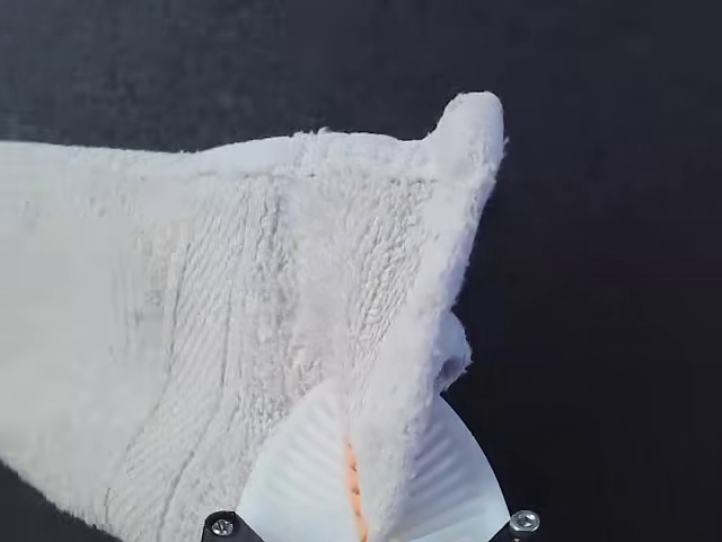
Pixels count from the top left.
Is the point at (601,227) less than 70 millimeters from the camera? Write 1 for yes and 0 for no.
0
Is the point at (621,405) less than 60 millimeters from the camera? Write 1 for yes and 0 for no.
0
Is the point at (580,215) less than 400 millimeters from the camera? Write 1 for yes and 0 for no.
1
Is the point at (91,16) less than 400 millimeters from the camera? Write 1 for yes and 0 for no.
1
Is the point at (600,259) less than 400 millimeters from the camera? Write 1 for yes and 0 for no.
1
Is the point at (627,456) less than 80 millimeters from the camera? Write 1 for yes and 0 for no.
0
